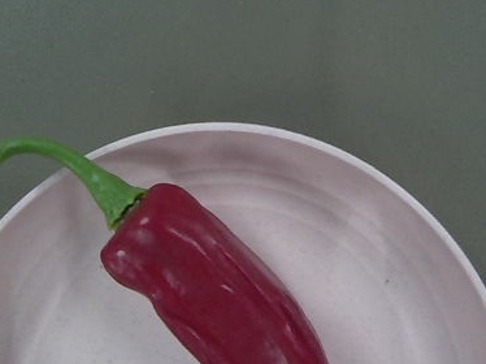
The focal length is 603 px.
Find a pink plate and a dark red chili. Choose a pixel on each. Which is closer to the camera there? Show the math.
Pink plate: pixel (416, 346), depth: about 21.6 cm
Dark red chili: pixel (235, 333), depth: about 18.7 cm
Compare the depths: 18.7 < 21.6
Closer: dark red chili
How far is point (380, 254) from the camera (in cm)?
22.0
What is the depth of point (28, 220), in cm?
21.2
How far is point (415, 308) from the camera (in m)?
0.216
